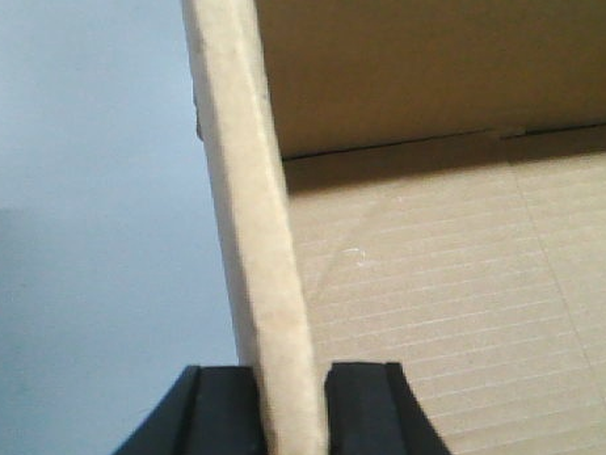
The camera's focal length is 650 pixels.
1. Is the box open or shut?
The box is open, and its inside can be seen.
2. Checking: how far is the carton at (492,289) from point (543,430)? Reply in plain English.
roughly 0.069 m
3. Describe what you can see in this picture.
A close-up view shows part of a brown cardboard box, with its wall running down the middle of the picture and its inside visible on the right. A plain blue-grey surface is on the left. Two dark gripper fingers reach in from the bottom, one on each side of the box wall.
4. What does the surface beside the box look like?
It is a plain, smooth blue-grey surface.
